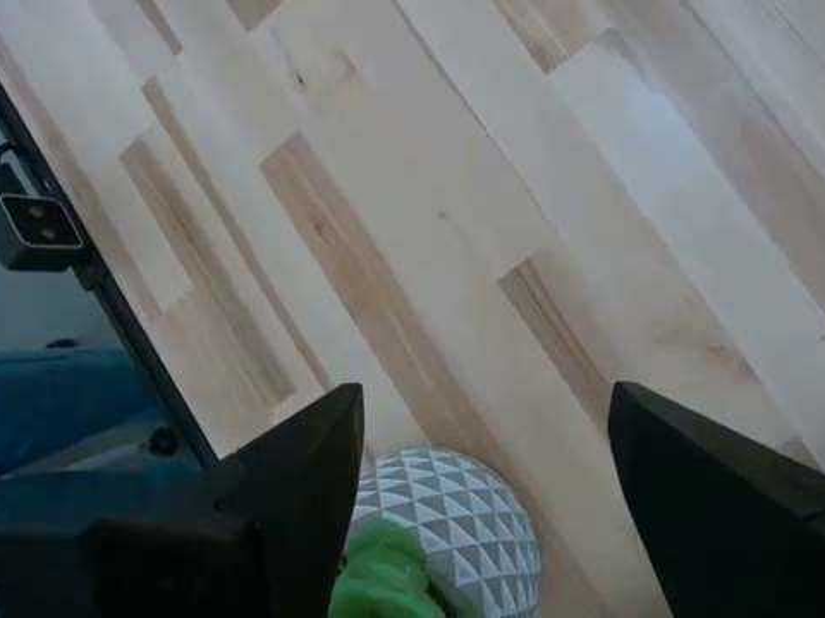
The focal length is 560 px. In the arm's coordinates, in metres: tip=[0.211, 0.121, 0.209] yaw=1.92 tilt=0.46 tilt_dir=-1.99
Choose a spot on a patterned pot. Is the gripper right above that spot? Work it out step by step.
Patterned pot: at (428, 488)
Spot straight below the gripper: (589, 330)
Gap right in the image ≈ -0.067 m
Gap up in the image ≈ -0.073 m
Image right, in the arm's axes = (cos(yaw), sin(yaw)) = (cos(1.92), sin(1.92)) = (-0.342, 0.940)
Image up, in the arm's axes = (-sin(yaw), cos(yaw)) = (-0.940, -0.342)
Move = gap right × image right + gap up × image up = -0.067 × (-0.342, 0.940) + (-0.073) × (-0.940, -0.342) = (0.092, -0.038) m
New position = tip + move = (0.211, 0.121) + (0.092, -0.038) = (0.303, 0.083) m
Distance to move = √(0.092² + (-0.038)²) = 0.100 m
Lined up (within 0.02 m)? 0.100 ≥ 0.02, so no
